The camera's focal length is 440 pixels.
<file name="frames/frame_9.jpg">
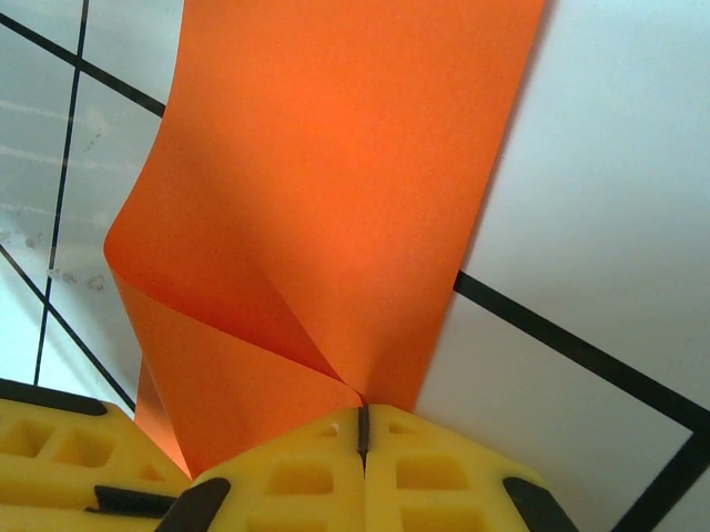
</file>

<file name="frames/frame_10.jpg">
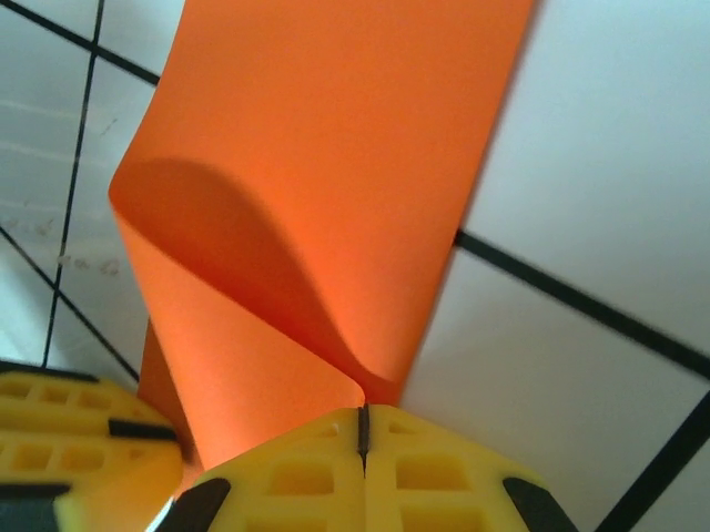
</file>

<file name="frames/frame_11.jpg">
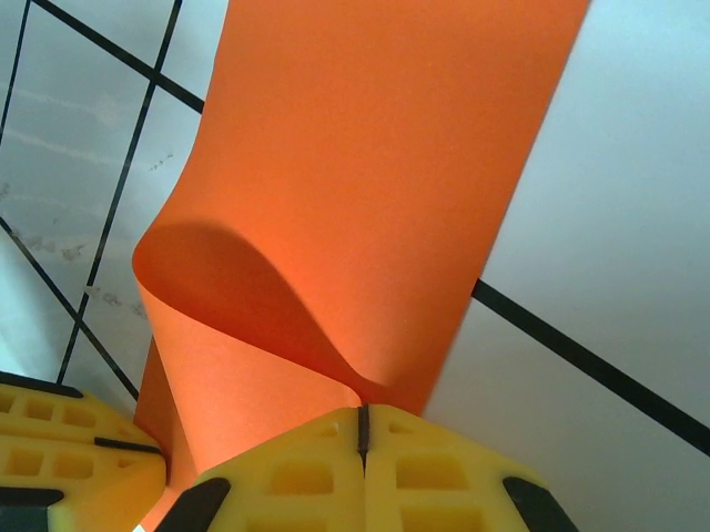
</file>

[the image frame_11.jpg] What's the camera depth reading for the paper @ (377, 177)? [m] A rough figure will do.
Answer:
About 0.09 m
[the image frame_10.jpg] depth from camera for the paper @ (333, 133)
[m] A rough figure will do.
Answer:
About 0.10 m
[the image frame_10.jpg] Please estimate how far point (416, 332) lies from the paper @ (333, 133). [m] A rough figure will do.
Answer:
About 0.05 m
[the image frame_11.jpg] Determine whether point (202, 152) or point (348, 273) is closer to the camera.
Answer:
Point (348, 273)
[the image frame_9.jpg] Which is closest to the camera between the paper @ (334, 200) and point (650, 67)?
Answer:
Point (650, 67)
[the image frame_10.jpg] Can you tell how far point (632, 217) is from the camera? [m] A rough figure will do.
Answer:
About 0.07 m
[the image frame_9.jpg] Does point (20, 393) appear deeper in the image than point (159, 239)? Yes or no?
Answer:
No
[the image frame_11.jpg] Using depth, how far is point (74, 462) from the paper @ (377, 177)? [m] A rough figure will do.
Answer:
About 0.12 m
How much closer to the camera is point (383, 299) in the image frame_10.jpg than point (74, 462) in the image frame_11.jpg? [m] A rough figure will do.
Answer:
0.03 m
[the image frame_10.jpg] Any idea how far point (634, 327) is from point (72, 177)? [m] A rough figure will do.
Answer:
About 0.19 m
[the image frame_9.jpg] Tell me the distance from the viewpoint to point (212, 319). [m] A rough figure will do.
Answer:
About 0.12 m
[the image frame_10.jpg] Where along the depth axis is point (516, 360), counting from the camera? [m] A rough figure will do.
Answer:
About 0.09 m
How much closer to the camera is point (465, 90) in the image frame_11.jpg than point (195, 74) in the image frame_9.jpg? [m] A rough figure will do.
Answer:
0.03 m
